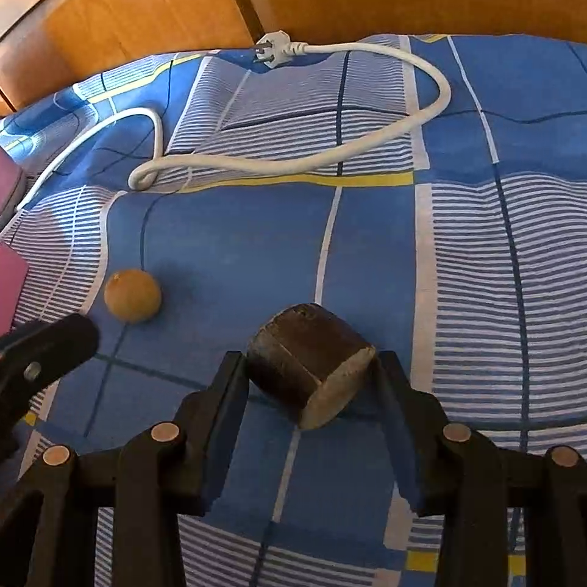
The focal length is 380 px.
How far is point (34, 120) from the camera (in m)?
0.348
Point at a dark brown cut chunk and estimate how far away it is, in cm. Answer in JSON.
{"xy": [309, 362], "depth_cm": 10.2}
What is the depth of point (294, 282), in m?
0.151
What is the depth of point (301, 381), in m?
0.100
